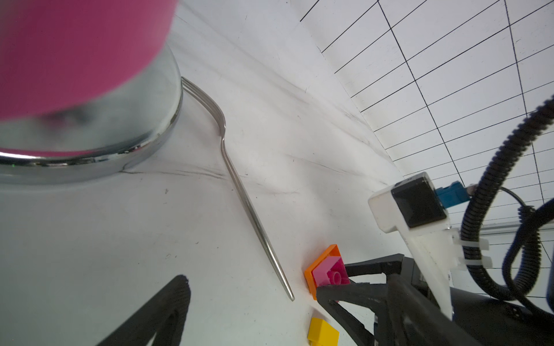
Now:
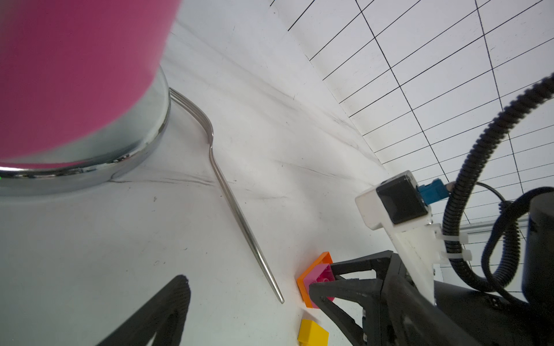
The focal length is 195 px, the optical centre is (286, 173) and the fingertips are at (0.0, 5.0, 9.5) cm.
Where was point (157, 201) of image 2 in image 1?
[168, 193]
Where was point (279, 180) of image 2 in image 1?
[290, 175]
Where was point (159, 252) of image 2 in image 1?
[171, 245]
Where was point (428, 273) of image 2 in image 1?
[444, 279]
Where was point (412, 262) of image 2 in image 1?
[428, 267]
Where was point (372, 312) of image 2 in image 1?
[385, 319]
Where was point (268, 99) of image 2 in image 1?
[280, 91]
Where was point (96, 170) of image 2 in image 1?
[108, 160]
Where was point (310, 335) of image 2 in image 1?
[321, 334]
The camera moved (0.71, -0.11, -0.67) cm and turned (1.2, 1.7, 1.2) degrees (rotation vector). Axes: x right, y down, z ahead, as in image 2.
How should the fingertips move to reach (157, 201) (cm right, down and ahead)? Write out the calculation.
Match in image 1: (168, 193)
Lens distortion: small
Corrected for the turn = (168, 193) rotated by (-1.2, -1.7, -1.2) degrees = (160, 200)
Disparity in x = 160 − 157 = 3 px, too small to triangulate
Estimated depth ≈ 15.0 cm
Right of the camera ≈ -10.0 cm
Down from the camera ≈ 2.0 cm
From the fingertips = (right, down, depth) − fingertips = (-10.0, 2.0, 15.0) − (0.0, 5.0, 9.5) = (-10.0, -3.0, 5.5) cm
Would closing now pinch that exact spot? no
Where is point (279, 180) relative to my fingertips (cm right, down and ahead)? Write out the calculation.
Match in image 1: (290, 175)
Lens distortion: small
Corrected for the turn = (290, 175) rotated by (-1.2, -1.7, -1.2) degrees = (284, 179)
Disparity in x = 284 − 279 = 5 px, too small to triangulate
Estimated depth ≈ 25.9 cm
Right of the camera = (x − centre x) × depth / focal length = (279 − 286) × 25.9 / 195 = -0.9 cm
Down from the camera = (y − centre y) × depth / focal length = (180 − 173) × 25.9 / 195 = 0.9 cm
From the fingertips = (right, down, depth) − fingertips = (-0.9, 0.9, 25.9) − (0.0, 5.0, 9.5) = (-0.9, -4.1, 16.4) cm
Would closing now pinch that exact spot? no
